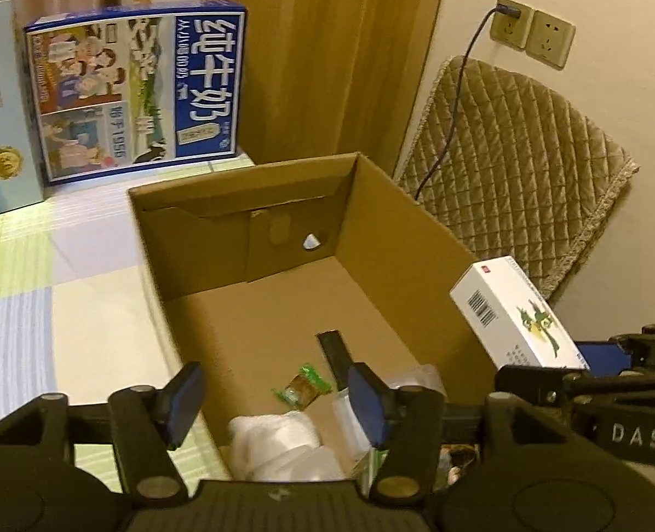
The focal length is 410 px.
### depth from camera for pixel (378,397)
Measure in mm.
106 millimetres

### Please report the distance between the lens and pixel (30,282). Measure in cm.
34 centimetres

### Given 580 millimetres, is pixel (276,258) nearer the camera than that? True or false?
True

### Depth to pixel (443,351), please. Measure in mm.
340 millimetres

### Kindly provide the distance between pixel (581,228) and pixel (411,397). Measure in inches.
24 inches

